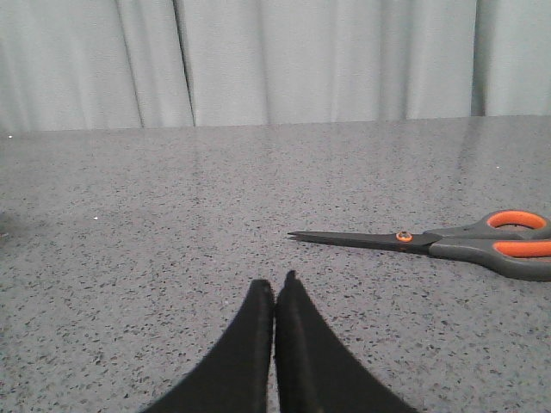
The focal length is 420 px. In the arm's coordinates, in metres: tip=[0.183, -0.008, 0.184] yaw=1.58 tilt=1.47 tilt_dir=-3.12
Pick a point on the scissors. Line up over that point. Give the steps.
Scissors: at (447, 244)
Spot straight below the gripper: below the image
Gap right in the image: about 0.113 m
Gap up in the image: about 0.147 m
Image right, in the arm's axes = (cos(yaw), sin(yaw)) = (cos(1.58), sin(1.58)) = (-0.009, 1.000)
Image up, in the arm's axes = (-sin(yaw), cos(yaw)) = (-1.000, -0.009)
Move = gap right * image right + gap up * image up = 0.113 * (-0.009, 1.000) + 0.147 * (-1.000, -0.009) = (-0.148, 0.112) m
New position = tip + move = (0.183, -0.008) + (-0.148, 0.112) = (0.035, 0.104) m
Length of the move = sqrt((-0.148)^2 + 0.112^2) = 0.186 m
Lined up to begin with (within 0.02 m)? 0.186 >= 0.02, so no
